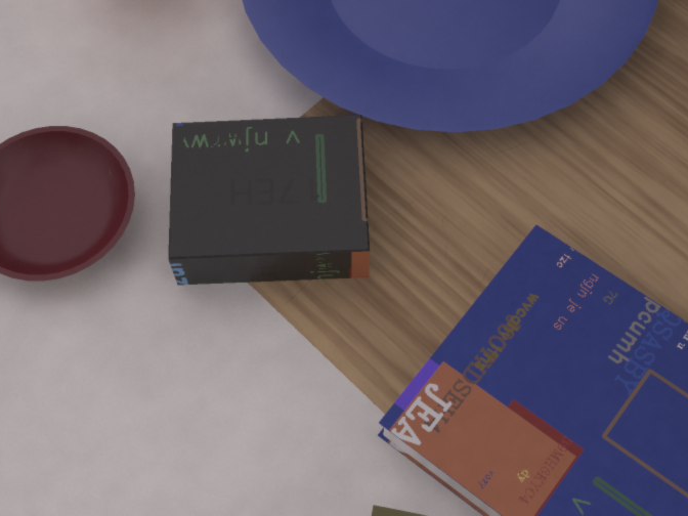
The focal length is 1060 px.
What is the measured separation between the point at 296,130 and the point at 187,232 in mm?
71

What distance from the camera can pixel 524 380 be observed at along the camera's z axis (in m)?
0.45

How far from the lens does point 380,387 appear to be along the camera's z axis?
469mm

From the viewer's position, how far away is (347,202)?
0.47 meters

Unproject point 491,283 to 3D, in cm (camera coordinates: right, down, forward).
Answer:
(6.5, 1.1, 46.8)

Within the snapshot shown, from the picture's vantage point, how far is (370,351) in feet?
1.56

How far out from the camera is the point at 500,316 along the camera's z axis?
0.46 m

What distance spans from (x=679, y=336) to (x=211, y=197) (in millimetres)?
212

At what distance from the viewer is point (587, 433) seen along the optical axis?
1.441 ft

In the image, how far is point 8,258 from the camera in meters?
0.49

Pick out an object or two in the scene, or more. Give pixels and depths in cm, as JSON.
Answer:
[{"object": "bowl", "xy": [47, 203], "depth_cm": 50.5}, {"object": "box", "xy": [268, 201], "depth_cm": 47.5}]

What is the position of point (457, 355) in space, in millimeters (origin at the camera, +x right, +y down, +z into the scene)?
(48, 42, 454)

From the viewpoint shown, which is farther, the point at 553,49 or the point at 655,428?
the point at 553,49

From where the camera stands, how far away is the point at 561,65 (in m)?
0.53

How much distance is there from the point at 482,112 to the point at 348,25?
0.09 metres

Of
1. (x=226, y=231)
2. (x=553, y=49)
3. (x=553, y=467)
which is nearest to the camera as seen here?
(x=553, y=467)

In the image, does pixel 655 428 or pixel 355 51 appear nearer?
pixel 655 428

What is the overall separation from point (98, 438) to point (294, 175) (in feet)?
0.48
